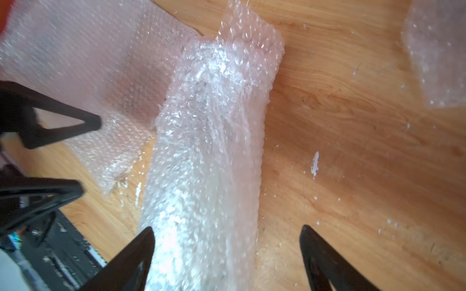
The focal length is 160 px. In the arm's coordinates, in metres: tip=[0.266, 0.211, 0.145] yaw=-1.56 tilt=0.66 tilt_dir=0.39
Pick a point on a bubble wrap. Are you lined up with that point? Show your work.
Bubble wrap: pixel (225, 80)
Spot straight below the gripper: (255, 197)
Offset right in the picture ≈ -0.015 m
Offset up in the picture ≈ 0.110 m
Picture right, in the arm's axes = (cos(yaw), sin(yaw)) = (cos(-1.56), sin(-1.56)) = (0.011, -1.000)
Picture up, in the arm's axes = (-sin(yaw), cos(yaw)) = (1.000, 0.011)
Move = offset right × picture right + offset up × picture up = -0.015 × (0.011, -1.000) + 0.110 × (1.000, 0.011) = (0.110, 0.016) m
Target = tip + move = (0.266, 0.211) + (0.110, 0.016) = (0.376, 0.227) m
Length of the move = √(0.110² + 0.016²) = 0.111 m
Lined up (within 0.02 m)? 0.111 ≥ 0.02, so no
